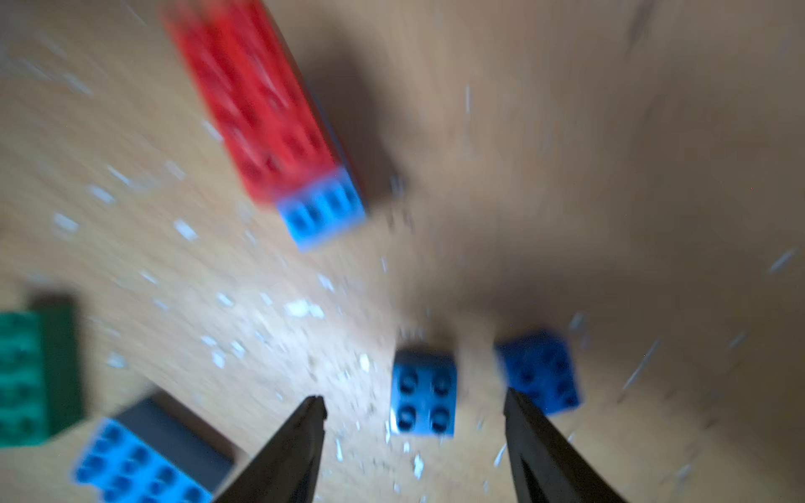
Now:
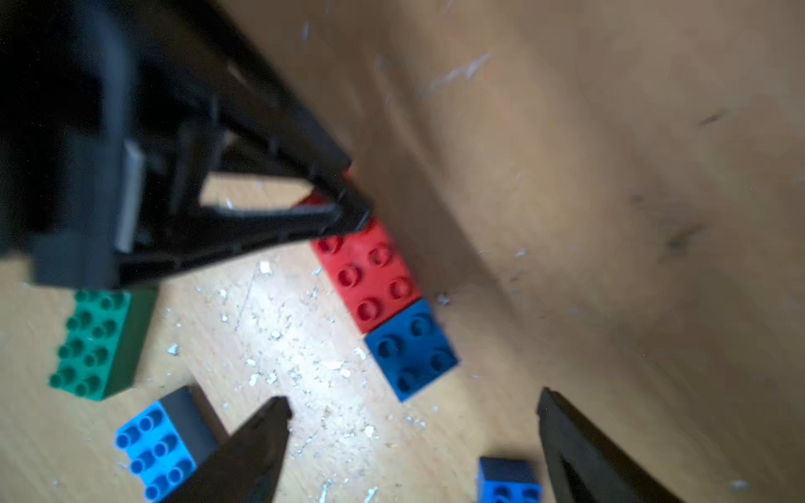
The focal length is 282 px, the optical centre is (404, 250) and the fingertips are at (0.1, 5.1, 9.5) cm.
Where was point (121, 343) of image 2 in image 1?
[48, 373]
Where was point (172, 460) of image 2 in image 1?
[148, 474]
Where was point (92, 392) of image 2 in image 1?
[30, 436]
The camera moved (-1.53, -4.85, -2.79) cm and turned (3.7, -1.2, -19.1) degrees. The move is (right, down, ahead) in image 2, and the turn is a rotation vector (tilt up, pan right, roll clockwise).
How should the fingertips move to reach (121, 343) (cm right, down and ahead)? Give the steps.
Match in image 1: (48, 373)
Lens distortion: small
With the camera's turn undone = (48, 373) rotated by (-3.7, 1.2, 19.1) degrees = (34, 268)
Parallax in x = 34 - 121 = -87 px
Pixels from centre = 34 - 404 = -370 px
Depth = (focal length × move right - pixels from centre × move ahead) / parallax = (282 × (-1.53) - (-370) × (-2.79)) / (-87) = (-431.46 - 1032.3) / (-87) = -1463.76 / (-87) = 16.8 cm
Right of the camera ≈ -17.0 cm
Down from the camera ≈ 5.2 cm
From the fingertips = (right, down, depth) - fingertips = (-17.0, 5.2, 16.8) - (0.1, 5.1, 9.5) = (-17.1, 0.1, 7.3) cm
Would the fingertips close on that exact spot? no
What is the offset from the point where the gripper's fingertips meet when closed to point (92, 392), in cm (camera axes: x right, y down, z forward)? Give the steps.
Match in image 1: (30, 436)
Lens distortion: small
With the camera's turn undone = (30, 436) rotated by (-3.7, 1.2, 19.1) degrees = (-8, 322)
Parallax in x = -8 - 92 = -100 px
Pixels from centre = -8 - 404 = -412 px
Depth = (focal length × move right - pixels from centre × move ahead) / parallax = (282 × (-1.53) - (-412) × (-2.79)) / (-100) = (-431.46 - 1149.48) / (-100) = -1580.94 / (-100) = 15.8 cm
Right of the camera ≈ -17.6 cm
Down from the camera ≈ 7.5 cm
From the fingertips = (right, down, depth) - fingertips = (-17.6, 7.5, 15.8) - (0.1, 5.1, 9.5) = (-17.7, 2.4, 6.3) cm
Would the fingertips close on that exact spot? no
